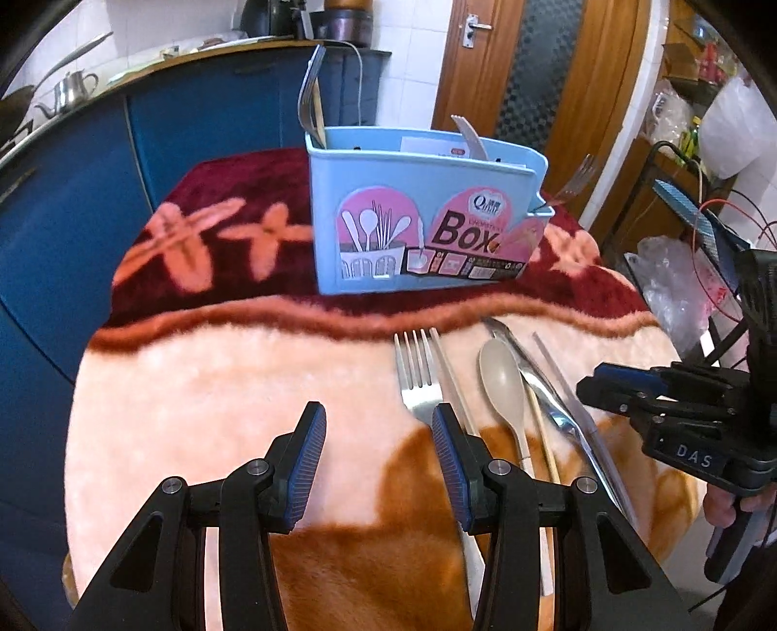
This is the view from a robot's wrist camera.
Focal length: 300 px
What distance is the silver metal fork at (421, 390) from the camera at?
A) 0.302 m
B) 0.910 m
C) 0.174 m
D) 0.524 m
C) 0.174 m

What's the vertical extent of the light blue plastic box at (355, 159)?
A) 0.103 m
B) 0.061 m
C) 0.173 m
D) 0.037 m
A) 0.103 m

